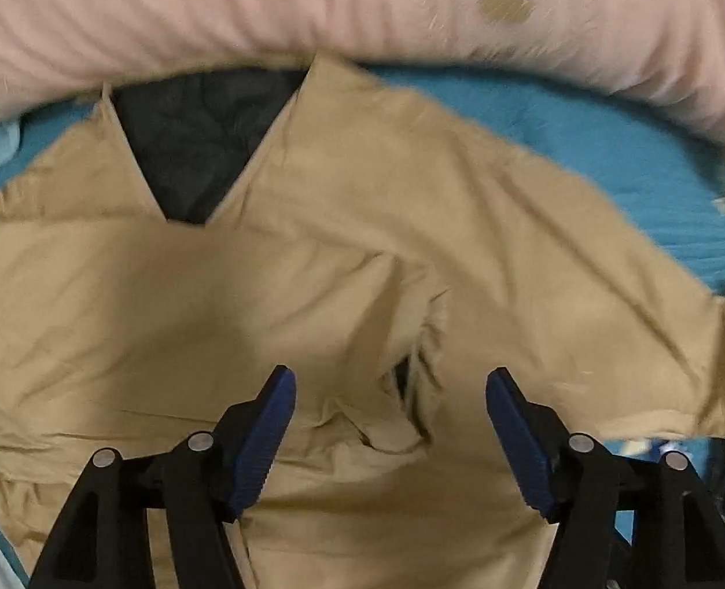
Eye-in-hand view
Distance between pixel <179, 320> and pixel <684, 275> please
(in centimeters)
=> approx. 43 cm
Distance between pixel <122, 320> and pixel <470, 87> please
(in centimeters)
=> approx. 31 cm
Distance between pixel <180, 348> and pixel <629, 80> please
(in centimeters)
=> approx. 38 cm
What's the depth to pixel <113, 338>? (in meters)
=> approx. 0.19 m
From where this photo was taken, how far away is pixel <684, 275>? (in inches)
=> approx. 10 in
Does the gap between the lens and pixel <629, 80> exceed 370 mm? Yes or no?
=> no
